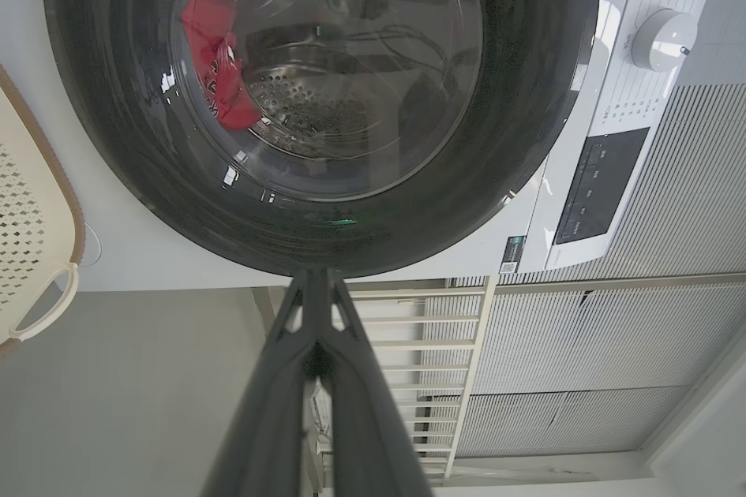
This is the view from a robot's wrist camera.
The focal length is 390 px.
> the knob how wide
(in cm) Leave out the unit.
5.4
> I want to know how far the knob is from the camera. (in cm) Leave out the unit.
35.7
